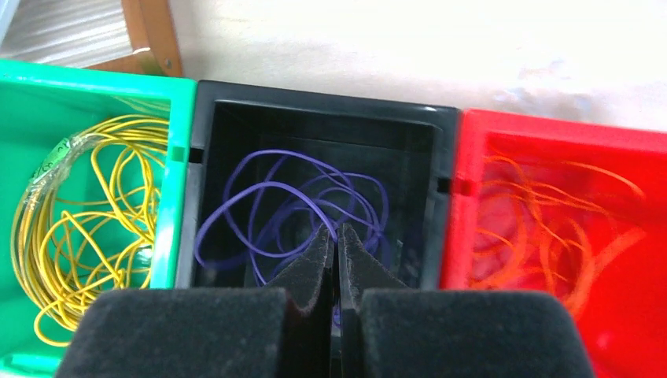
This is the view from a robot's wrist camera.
[request] What's the distance between the surface at [172, 18] and the surface at [315, 274]?
a. 39 cm b. 24 cm c. 14 cm
[reply] b.
[request] Which is closer to the camera if you compare the surface at [172, 18] and the surface at [241, 224]?
a. the surface at [241, 224] b. the surface at [172, 18]
[reply] a.
[request] What's the range from the camera to the surface at [619, 168]?
a. 16 cm b. 29 cm c. 51 cm d. 9 cm
[reply] a.
[request] Along the viewing direction, how far away is the surface at [330, 174]?
a. 23 cm b. 12 cm
[reply] a.
[request] how far is it the surface at [60, 187] to the surface at [241, 224]
a. 12 cm b. 6 cm c. 3 cm d. 1 cm
[reply] a.
